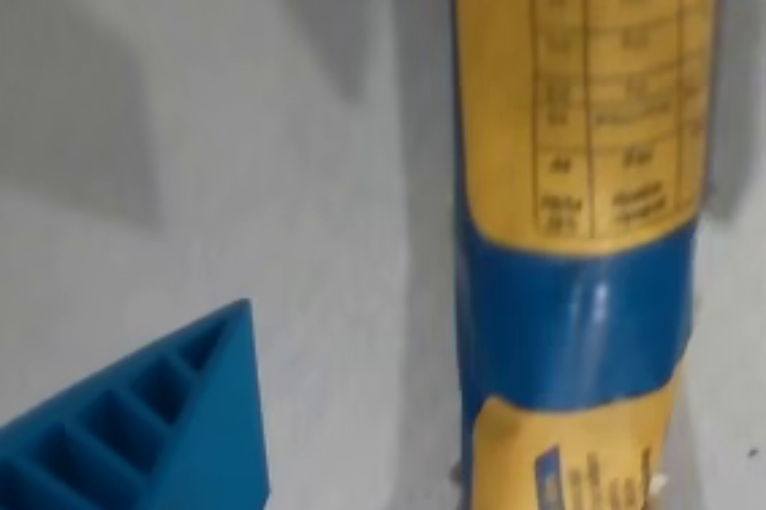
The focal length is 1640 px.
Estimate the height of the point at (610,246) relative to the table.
3.6 cm
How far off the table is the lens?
22.5 cm
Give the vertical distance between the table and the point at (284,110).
0.0 cm
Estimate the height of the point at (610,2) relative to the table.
3.8 cm
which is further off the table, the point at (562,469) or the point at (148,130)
the point at (562,469)
